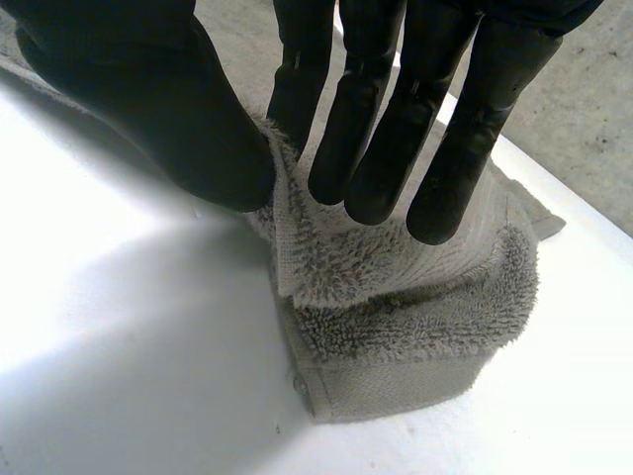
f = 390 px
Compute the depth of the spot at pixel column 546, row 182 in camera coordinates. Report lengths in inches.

around 21.8in

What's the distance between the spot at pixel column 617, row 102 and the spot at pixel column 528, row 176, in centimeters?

around 17.1cm

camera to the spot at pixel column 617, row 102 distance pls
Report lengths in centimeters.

around 54.1cm

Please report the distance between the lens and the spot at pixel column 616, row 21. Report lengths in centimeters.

around 52.5cm

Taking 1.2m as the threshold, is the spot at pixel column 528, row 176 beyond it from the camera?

no

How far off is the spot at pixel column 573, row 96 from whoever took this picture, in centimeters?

around 57.1cm

